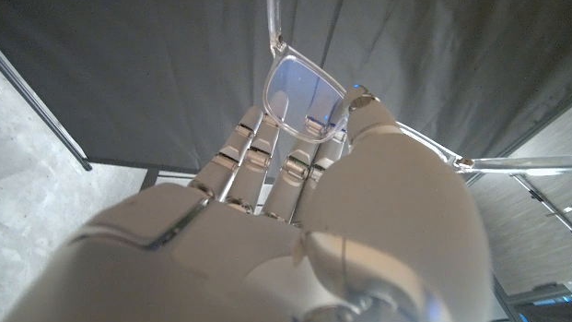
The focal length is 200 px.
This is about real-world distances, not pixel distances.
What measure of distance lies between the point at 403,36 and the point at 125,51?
65.5 cm

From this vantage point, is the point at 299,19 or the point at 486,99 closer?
the point at 299,19

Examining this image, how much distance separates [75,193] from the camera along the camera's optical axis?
870 mm

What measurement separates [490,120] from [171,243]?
37.25 inches

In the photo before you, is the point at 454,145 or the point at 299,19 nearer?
the point at 299,19

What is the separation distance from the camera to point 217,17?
1.479 feet

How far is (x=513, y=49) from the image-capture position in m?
0.523

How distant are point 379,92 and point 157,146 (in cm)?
73.5

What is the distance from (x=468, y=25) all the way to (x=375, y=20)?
22.1cm

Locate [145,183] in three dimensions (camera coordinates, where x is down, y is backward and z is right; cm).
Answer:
(14.8, -144.8, -99.1)

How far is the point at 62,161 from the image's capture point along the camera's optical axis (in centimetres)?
78.8

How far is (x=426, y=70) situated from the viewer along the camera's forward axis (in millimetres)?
549

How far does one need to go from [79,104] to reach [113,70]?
0.596 feet

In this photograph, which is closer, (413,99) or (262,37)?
(262,37)

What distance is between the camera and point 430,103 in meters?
0.621

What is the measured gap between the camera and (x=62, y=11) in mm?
439

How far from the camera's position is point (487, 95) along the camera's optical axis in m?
0.610

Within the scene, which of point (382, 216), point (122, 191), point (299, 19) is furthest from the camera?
point (122, 191)

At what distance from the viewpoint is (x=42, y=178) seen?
0.723m

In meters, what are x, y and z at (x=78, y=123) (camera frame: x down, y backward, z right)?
(-0.107, -0.640, -0.642)

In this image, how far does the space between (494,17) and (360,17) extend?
307 mm

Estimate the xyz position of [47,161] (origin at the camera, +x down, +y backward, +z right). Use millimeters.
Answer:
(5, -730, -848)

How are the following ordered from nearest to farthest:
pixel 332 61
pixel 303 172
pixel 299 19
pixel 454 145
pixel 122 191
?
1. pixel 303 172
2. pixel 299 19
3. pixel 332 61
4. pixel 454 145
5. pixel 122 191
